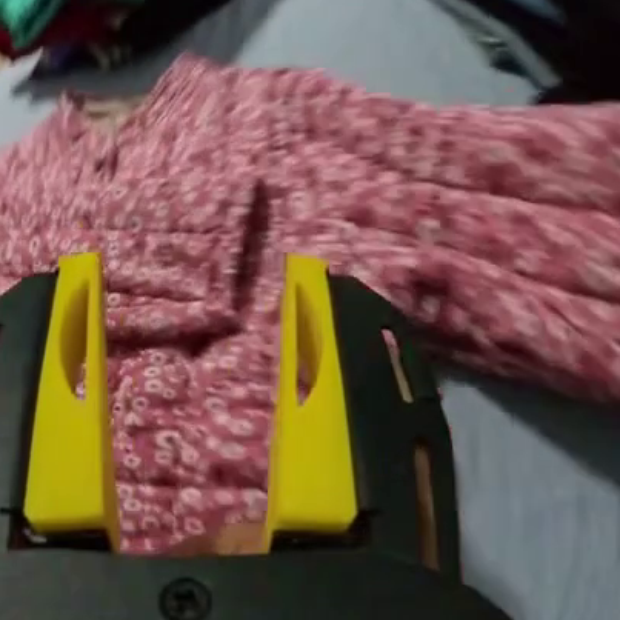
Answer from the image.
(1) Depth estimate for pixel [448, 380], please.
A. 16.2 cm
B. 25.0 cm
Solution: B
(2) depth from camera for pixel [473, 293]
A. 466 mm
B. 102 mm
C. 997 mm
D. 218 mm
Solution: D
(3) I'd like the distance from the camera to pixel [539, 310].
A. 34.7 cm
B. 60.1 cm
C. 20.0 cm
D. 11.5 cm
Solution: C
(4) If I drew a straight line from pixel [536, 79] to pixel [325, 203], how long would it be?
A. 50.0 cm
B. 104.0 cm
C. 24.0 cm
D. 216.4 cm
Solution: C
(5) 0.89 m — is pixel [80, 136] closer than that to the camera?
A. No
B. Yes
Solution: B
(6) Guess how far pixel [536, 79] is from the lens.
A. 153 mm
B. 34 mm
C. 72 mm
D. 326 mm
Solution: D
